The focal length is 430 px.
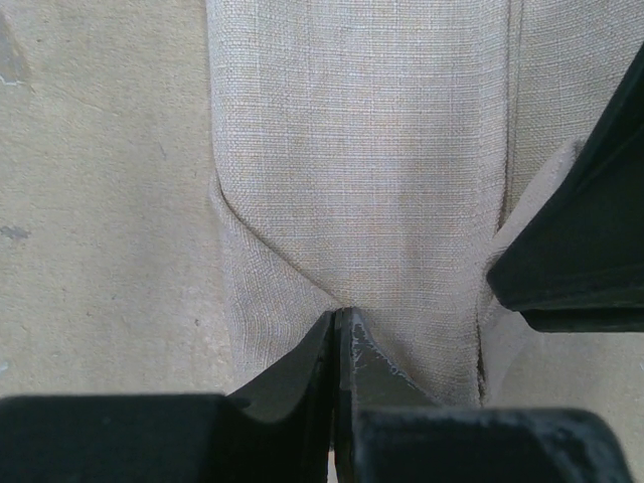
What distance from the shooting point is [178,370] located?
0.166m

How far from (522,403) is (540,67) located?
118 millimetres

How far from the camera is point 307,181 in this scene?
0.494 feet

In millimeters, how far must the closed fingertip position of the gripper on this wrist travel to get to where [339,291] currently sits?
11

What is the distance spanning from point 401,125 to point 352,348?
0.254ft

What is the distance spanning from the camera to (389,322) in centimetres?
15.3

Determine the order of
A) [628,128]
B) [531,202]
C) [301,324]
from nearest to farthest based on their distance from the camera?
1. [628,128]
2. [531,202]
3. [301,324]

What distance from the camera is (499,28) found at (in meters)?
0.136

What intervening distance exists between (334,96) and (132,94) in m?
0.070

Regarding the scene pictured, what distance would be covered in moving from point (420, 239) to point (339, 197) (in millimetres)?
32

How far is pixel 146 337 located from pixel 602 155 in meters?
0.156

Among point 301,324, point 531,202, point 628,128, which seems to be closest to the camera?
point 628,128

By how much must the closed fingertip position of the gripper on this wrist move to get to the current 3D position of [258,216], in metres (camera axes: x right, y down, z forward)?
(-0.029, -0.035, 0.006)

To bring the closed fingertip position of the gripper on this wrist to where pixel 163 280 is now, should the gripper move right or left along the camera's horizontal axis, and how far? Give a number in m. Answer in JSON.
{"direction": "left", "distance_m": 0.064}

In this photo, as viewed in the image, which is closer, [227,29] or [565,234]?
[565,234]

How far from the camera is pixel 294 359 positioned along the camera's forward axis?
0.334 ft

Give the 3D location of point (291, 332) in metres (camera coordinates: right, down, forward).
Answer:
(-0.011, 0.033, 0.156)

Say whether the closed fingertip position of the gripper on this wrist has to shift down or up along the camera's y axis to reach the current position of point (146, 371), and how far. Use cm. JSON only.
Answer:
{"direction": "down", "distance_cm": 2.2}

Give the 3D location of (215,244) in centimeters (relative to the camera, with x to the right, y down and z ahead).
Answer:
(-3.7, 0.1, 15.8)

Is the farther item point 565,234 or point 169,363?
point 169,363

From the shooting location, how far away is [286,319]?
6.15 inches

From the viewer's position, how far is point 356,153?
0.147 m

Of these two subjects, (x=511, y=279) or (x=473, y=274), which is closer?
(x=511, y=279)

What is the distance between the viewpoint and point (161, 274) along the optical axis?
0.531 ft

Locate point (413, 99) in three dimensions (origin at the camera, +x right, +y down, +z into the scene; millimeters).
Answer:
(31, -48, 143)

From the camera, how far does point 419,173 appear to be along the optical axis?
0.478 feet

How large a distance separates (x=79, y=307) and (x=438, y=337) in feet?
0.430
